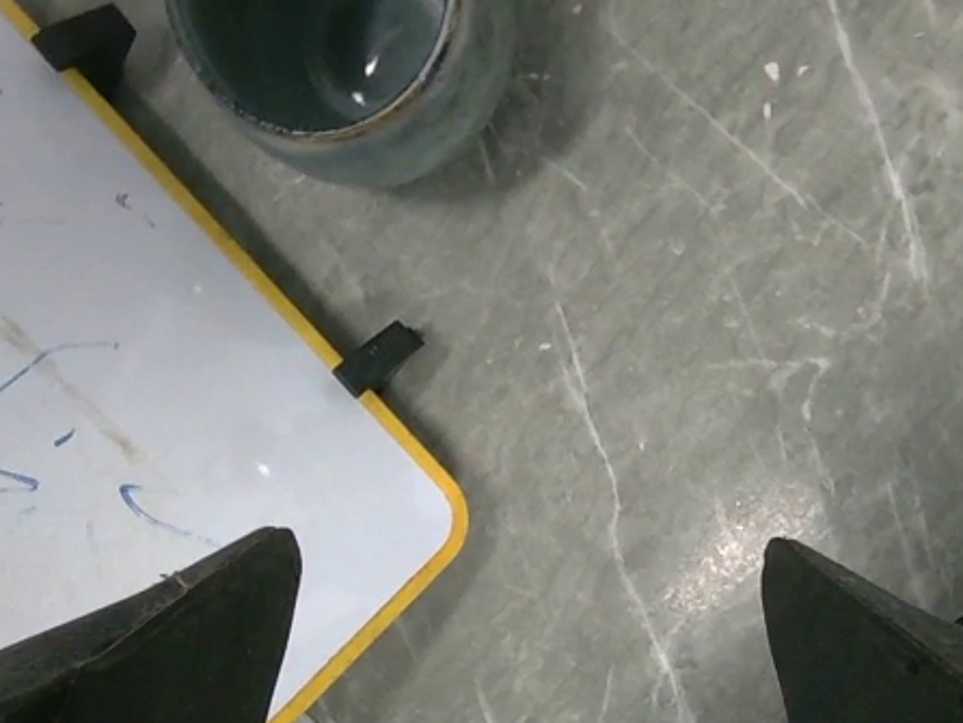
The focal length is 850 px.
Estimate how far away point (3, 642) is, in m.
0.250
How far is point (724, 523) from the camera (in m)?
0.336
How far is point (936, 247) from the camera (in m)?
0.305
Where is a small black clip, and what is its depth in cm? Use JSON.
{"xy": [376, 359], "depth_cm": 29.7}
